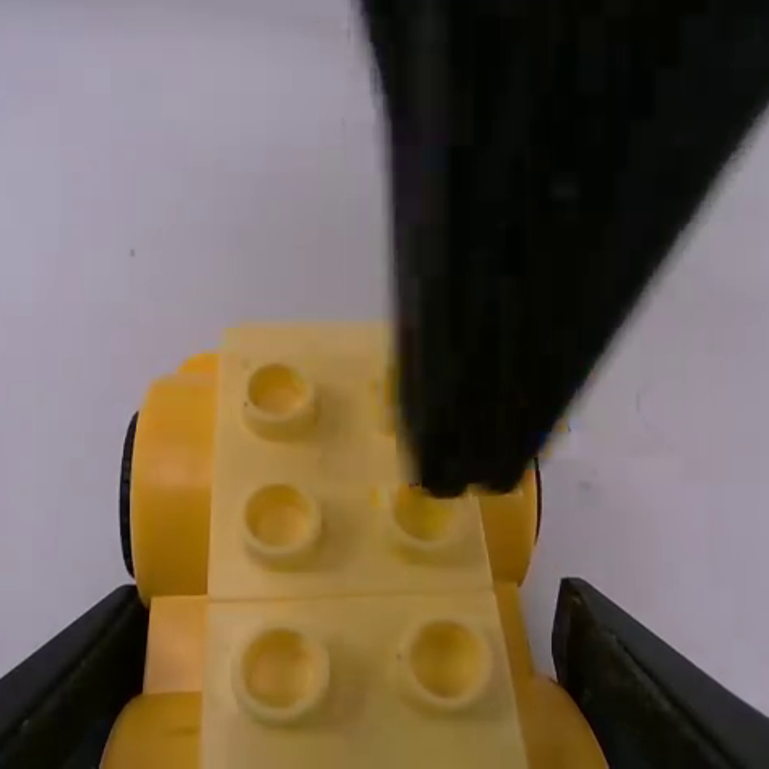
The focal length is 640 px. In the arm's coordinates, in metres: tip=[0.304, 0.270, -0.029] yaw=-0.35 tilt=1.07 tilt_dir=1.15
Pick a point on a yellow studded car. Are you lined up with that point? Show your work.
Yellow studded car: at (347, 550)
Where the gripper would land if lowered vertically: (350, 620)
Error right in the picture: about -0.004 m
Error up in the picture: about -0.003 m
Picture right, in the arm's axes = (cos(yaw), sin(yaw)) = (cos(-0.35), sin(-0.35)) = (0.939, -0.343)
Picture up, in the arm's axes = (-sin(yaw), cos(yaw)) = (0.343, 0.939)
Move = error right * picture right + error up * picture up = -0.004 * (0.939, -0.343) + (-0.003) * (0.343, 0.939) = (-0.005, -0.001) m
Target = tip + move = (0.304, 0.270) + (-0.005, -0.001) = (0.299, 0.269) m
Distance to move = sqrt((-0.005)^2 + (-0.001)^2) = 0.005 m
Lined up (within 0.02 m)? 0.005 < 0.02, so yes
